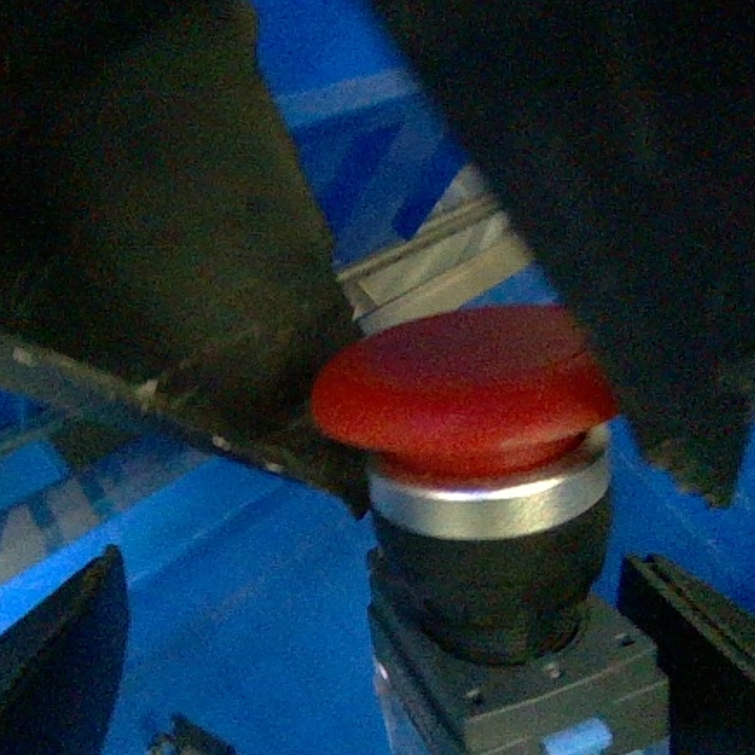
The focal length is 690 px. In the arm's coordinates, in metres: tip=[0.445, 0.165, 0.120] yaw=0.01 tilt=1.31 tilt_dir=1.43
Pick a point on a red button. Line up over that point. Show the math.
Red button: pixel (473, 387)
Where the gripper would land: (369, 577)
Gap right in the picture ≈ -0.015 m (measured parallel to the ground, though from here the point appears right of the landing spot)
Gap up in the picture ≈ -0.006 m (measured parallel to the ground, though from here the point appears above the landing spot)
Picture right, in the arm's axes = (cos(yaw), sin(yaw)) = (cos(0.01), sin(0.01)) = (1.000, 0.010)
Picture up, in the arm's axes = (-sin(yaw), cos(yaw)) = (-0.010, 1.000)
Move = gap right · picture right + gap up · picture up = -0.015 · (1.000, 0.010) + (-0.006) · (-0.010, 1.000) = (-0.015, -0.006) m
New position = tip + move = (0.445, 0.165) + (-0.015, -0.006) = (0.430, 0.159) m
Distance to move = √((-0.015)² + (-0.006)²) = 0.016 m
Lined up to begin with (within 0.02 m)? 0.016 < 0.02, so yes
